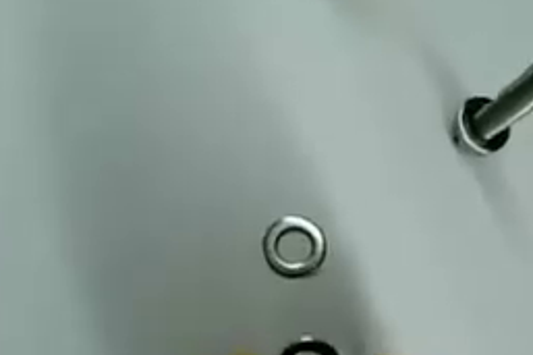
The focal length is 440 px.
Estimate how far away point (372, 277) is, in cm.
13.3
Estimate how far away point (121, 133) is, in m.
0.143
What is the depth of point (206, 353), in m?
0.128
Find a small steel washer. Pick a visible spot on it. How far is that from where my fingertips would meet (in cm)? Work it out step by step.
Where the fingertips would meet: pixel (333, 350), depth ≈ 12.8 cm
Small steel washer: pixel (295, 268), depth ≈ 13.3 cm
Forward = object depth - fingertip depth = 13.3 - 12.8 = 0.5 cm
Right of the fingertips ≈ -1.2 cm
Down from the fingertips ≈ -2.5 cm
Total distance = sqrt(forward^2 + right^2 + down^2) = sqrt(0.5^2 + (-1.2)^2 + (-2.5)^2) = 2.8 cm
